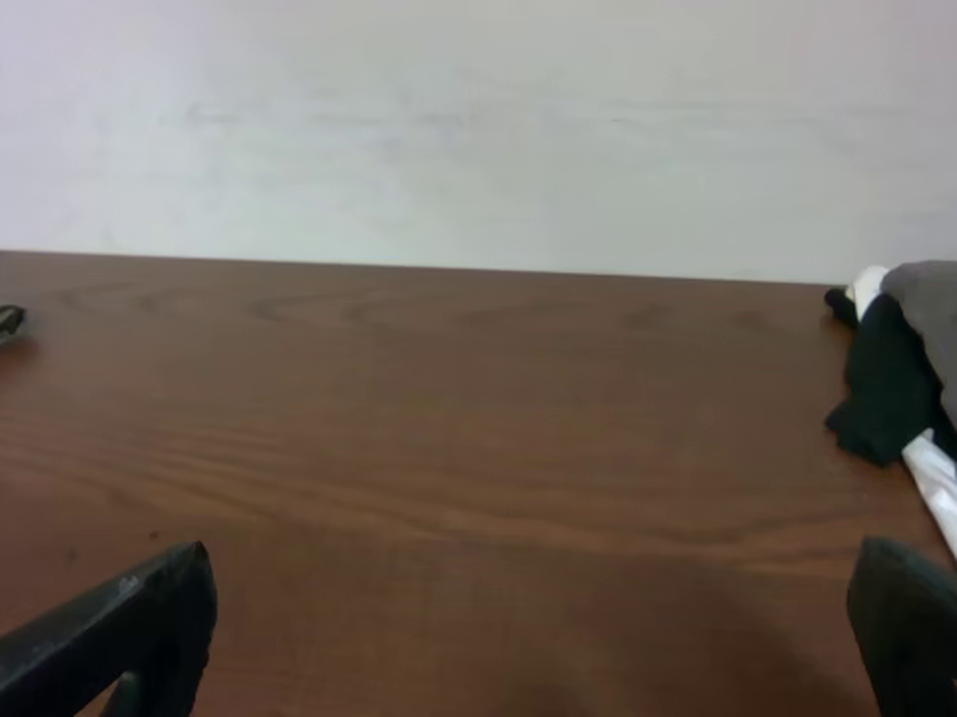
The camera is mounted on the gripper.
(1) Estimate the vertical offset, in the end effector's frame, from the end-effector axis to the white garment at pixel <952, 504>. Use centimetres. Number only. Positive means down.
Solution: 13.3
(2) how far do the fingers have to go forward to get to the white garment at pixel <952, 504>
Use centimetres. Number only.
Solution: 19.5
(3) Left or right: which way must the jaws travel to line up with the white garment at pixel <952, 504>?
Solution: right
